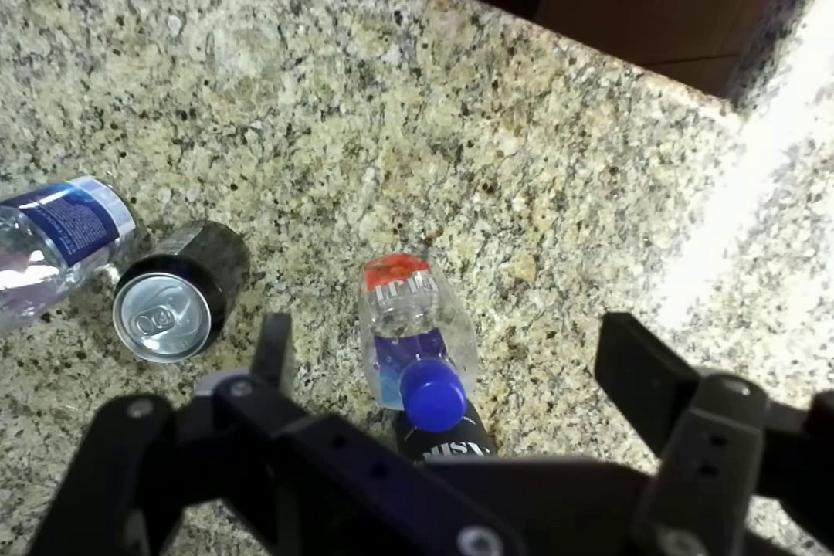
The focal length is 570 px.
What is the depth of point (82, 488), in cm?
8.7
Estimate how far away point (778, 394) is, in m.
0.470
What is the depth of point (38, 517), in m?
0.457
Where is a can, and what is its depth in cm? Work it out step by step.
Position in the image: (180, 286)
Endpoints: (147, 255), (221, 329)
Apparent span = sqrt((221 - 147)^2 + (329 - 255)^2) = 105 px
Real span ≈ 5.8 cm
Depth = focal length * real span / apparent span = 570 * 5.8 / 105 = 31.5 cm
